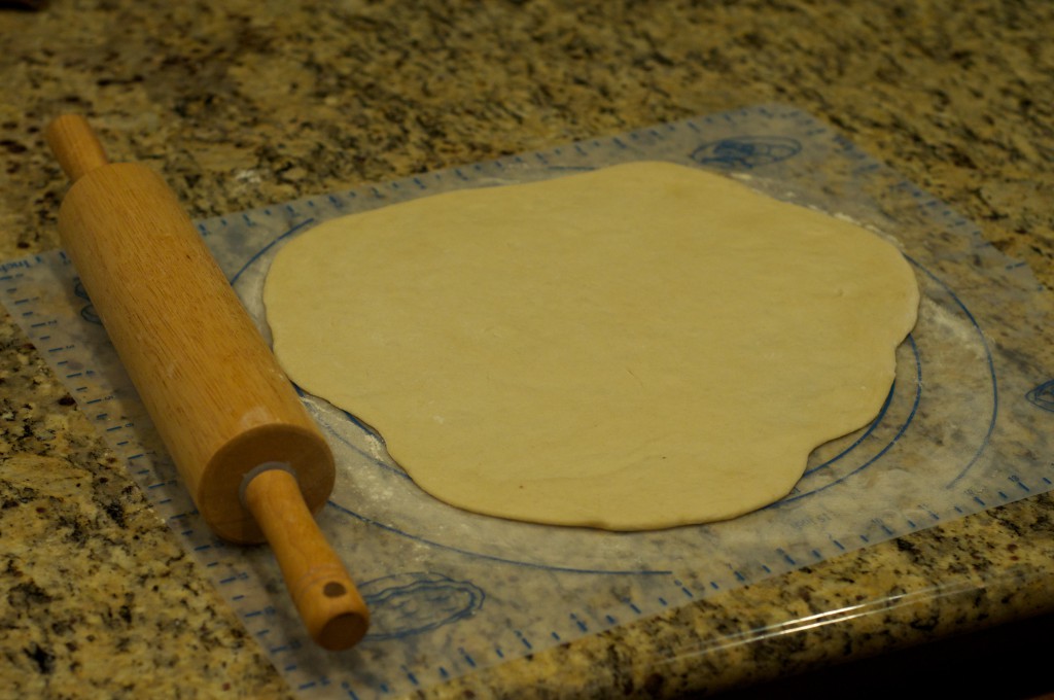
From the camera's point of view, which is nearer: the rolling pin handle located at <305, 558> or the flat rolled dough located at <597, 342>?
(A) the flat rolled dough
(B) the rolling pin handle
(B)
camera distance: the spot at pixel <140, 73> less than the wooden rolling pin located at <207, 377>?
(A) Yes
(B) No
(B)
Say which is nearer to the lens: the spot at pixel <1028, 165> or the spot at pixel <8, 415>.
(A) the spot at pixel <1028, 165>
(B) the spot at pixel <8, 415>
(B)
How far does the camera sit from the spot at pixel <600, 137>?
(A) 127.9 centimeters
(B) 279.5 centimeters
(A)
Using depth, how far is the wooden rolling pin located at <207, 377> from the spot at pixel <1028, 165>?
(A) 110.3 centimeters
(B) 63.9 centimeters
(B)
Estimate the distance that separates the flat rolled dough located at <597, 342> and the rolling pin handle located at <305, 558>.
(A) 39.9 centimeters
(B) 26.1 centimeters
(B)
